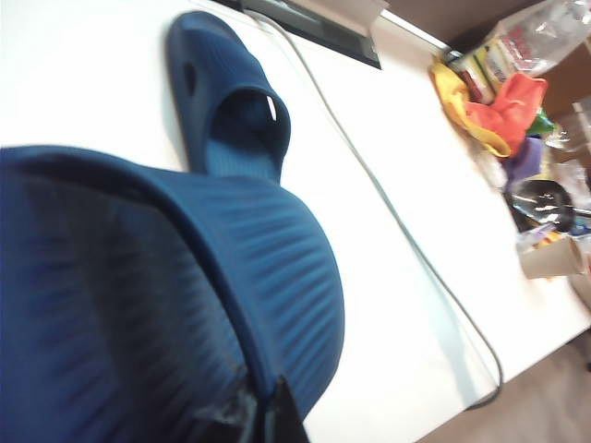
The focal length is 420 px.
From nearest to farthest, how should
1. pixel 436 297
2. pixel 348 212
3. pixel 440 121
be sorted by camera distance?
pixel 348 212 < pixel 436 297 < pixel 440 121

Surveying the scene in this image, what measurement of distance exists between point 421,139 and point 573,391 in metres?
2.359

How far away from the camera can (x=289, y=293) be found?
10.0cm

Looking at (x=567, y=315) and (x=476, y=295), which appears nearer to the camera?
(x=476, y=295)

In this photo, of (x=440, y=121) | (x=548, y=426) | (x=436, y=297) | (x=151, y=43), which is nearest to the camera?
(x=151, y=43)

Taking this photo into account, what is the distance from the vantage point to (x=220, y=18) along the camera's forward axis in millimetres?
479

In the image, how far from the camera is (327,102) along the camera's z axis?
61.5cm

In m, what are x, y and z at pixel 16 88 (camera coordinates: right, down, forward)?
(-0.229, -0.107, 0.335)

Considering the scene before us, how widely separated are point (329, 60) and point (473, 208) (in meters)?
0.397

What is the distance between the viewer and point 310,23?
660mm

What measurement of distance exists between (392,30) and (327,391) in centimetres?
71.9

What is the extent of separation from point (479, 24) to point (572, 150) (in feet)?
1.179

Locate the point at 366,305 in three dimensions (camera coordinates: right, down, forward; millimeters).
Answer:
(77, 102, 518)

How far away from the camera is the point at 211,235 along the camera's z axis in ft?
0.287

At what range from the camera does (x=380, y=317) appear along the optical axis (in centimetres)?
52.8

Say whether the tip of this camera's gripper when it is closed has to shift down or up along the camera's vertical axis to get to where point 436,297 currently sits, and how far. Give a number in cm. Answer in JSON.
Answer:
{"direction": "down", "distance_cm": 7.3}

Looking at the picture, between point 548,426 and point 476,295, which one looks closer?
point 476,295

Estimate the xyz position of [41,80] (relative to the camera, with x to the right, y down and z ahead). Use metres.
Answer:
(-0.219, -0.118, 0.350)

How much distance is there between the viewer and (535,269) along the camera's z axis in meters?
0.849

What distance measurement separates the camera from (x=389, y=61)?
0.796m

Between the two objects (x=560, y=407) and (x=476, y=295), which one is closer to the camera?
(x=476, y=295)

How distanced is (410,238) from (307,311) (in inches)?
21.71

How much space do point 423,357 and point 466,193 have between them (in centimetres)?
38.6

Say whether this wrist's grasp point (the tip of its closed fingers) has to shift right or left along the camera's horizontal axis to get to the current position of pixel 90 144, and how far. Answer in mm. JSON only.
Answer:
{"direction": "left", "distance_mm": 173}

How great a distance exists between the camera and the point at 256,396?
87 mm

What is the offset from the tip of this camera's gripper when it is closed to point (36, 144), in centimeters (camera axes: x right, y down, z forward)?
(-20.1, -10.0, 23.7)

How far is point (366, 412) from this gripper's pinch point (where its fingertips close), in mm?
406
